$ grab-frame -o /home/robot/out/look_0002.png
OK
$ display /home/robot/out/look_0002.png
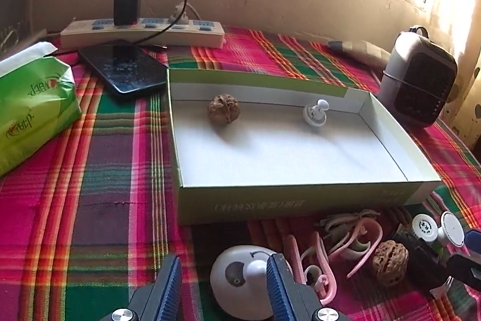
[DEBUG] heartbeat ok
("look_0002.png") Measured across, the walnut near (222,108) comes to 29 mm.
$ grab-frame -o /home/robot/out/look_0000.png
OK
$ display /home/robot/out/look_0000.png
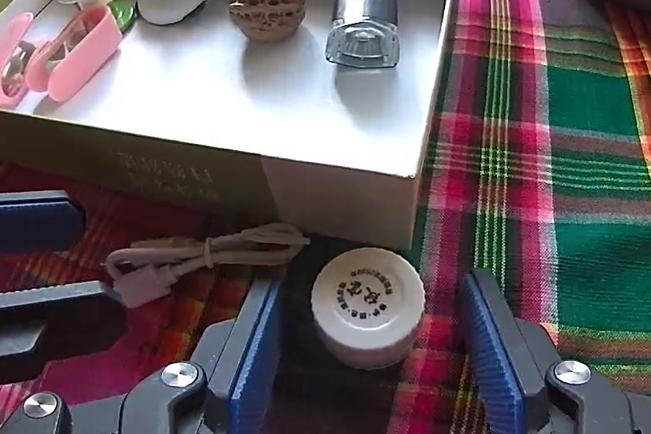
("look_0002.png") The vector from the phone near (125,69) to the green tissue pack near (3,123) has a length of 158 mm.
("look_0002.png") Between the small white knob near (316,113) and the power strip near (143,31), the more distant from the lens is the power strip.
